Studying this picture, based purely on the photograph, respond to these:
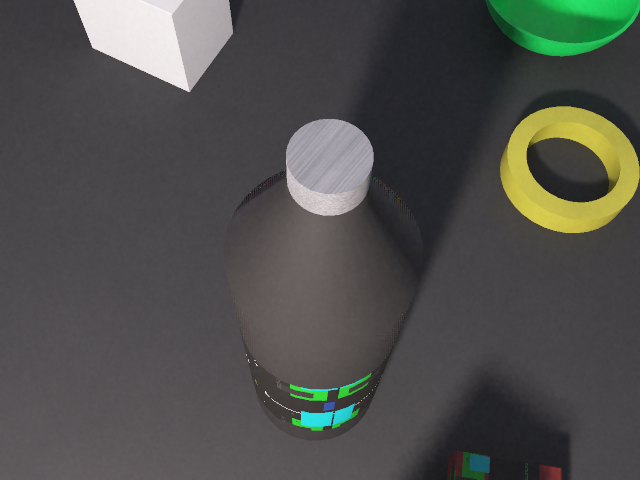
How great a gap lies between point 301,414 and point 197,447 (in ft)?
0.372

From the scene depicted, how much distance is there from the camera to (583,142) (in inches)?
24.28

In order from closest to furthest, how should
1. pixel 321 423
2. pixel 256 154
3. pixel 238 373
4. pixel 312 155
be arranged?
pixel 312 155, pixel 321 423, pixel 238 373, pixel 256 154

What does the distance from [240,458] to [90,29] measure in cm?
38.4

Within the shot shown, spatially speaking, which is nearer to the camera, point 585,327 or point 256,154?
point 585,327

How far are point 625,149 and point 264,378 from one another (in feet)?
1.223

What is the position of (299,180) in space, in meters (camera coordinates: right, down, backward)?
(-0.007, -0.020, -0.241)

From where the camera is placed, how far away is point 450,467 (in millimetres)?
493

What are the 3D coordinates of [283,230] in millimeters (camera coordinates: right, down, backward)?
(-14, -4, -271)

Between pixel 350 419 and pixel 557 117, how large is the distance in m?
0.311

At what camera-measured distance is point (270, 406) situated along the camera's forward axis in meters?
0.459

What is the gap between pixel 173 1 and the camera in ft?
1.803

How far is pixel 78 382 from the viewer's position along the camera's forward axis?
0.523 metres

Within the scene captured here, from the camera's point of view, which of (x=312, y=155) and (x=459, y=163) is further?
(x=459, y=163)

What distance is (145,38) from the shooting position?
59.2 centimetres

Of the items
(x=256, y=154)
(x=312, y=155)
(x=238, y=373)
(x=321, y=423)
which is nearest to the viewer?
(x=312, y=155)

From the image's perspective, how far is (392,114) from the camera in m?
0.628

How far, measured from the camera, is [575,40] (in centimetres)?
66.0

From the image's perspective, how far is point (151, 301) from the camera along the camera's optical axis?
0.550 m

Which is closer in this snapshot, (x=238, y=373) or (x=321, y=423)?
(x=321, y=423)

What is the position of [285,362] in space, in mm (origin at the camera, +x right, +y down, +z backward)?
(-16, 57, -334)

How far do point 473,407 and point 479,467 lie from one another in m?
0.054

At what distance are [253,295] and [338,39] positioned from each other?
42.1cm
